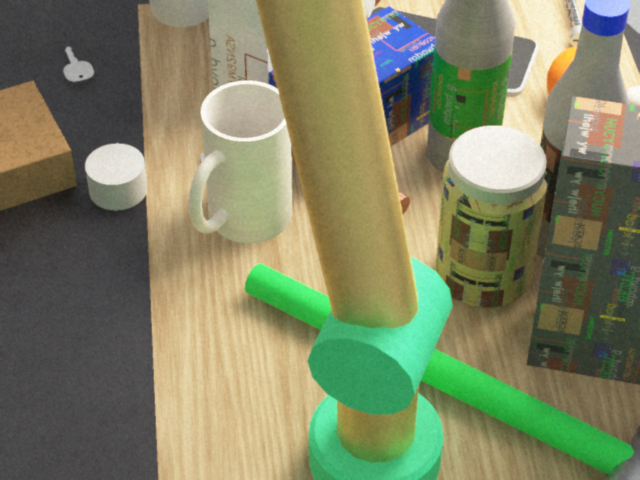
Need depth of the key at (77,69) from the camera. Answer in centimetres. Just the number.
130.2
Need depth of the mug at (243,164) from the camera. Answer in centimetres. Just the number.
110.3
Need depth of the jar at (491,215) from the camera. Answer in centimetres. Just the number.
104.2
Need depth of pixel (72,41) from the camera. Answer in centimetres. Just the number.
133.4
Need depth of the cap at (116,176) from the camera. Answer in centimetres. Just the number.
117.5
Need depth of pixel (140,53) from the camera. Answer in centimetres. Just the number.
132.2
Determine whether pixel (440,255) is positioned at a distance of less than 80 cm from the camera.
No
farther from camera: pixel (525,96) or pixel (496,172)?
pixel (525,96)
